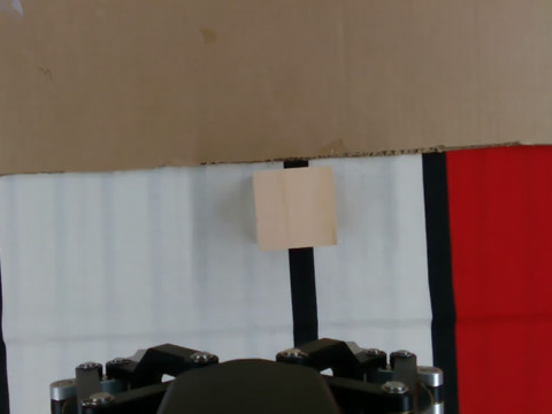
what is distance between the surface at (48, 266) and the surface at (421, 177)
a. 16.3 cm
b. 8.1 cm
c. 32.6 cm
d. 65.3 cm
c
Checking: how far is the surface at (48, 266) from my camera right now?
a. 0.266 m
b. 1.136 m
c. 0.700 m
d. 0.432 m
d
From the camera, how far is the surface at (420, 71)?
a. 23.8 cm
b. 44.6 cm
b
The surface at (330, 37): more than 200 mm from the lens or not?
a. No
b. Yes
b
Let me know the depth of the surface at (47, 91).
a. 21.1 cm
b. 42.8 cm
b
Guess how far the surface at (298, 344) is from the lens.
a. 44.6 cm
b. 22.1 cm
a
